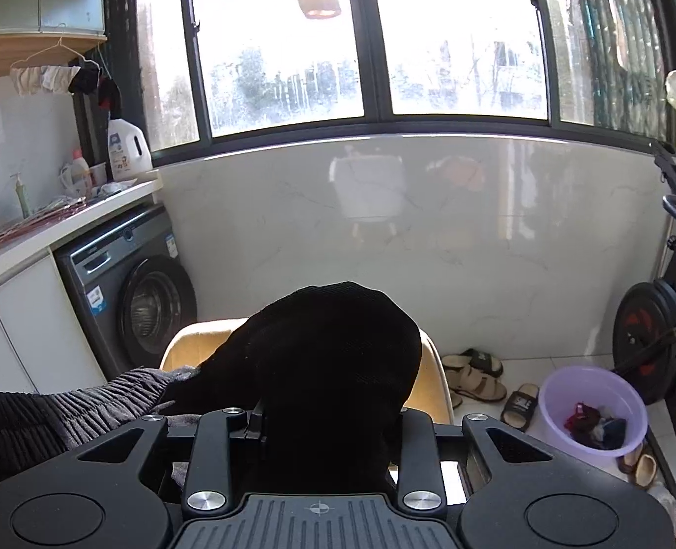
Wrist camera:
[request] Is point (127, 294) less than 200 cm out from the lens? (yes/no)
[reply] yes
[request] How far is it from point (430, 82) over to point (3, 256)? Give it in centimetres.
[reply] 138.9 cm
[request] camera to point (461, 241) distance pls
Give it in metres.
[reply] 1.243 m
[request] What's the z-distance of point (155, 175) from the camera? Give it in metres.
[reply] 1.359 m
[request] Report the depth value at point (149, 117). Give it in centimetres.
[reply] 140.9 cm
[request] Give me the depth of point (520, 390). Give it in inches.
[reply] 47.9 in
